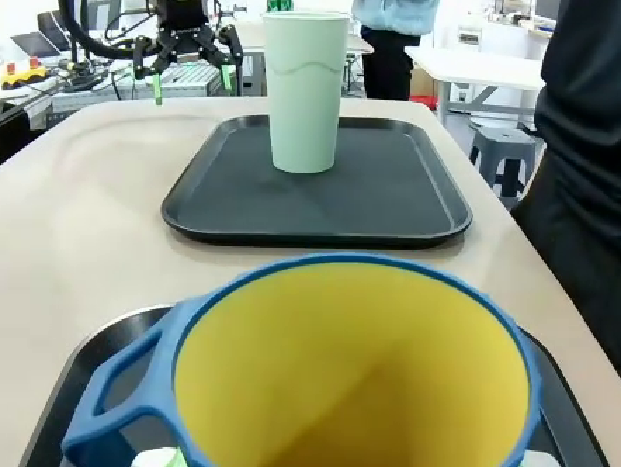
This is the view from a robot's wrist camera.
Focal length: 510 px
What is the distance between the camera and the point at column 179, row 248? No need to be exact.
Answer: Around 39 cm.
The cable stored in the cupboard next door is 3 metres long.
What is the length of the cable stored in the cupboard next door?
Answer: The cable in the cupboard next door is 3 metres long.
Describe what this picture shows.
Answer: A blue cup with a yellow inside is close to the camera, with a pale green cup standing on a dark tray beyond it, on a light table in a busy workspace with people and a robot arm in the background.
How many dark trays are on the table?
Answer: There are two dark trays on the table.
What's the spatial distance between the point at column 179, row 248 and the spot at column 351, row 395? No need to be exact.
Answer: Around 28 cm.
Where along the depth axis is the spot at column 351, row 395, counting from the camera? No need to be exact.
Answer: Around 14 cm.
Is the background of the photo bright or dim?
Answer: The background is very bright, with some areas looking washed out.
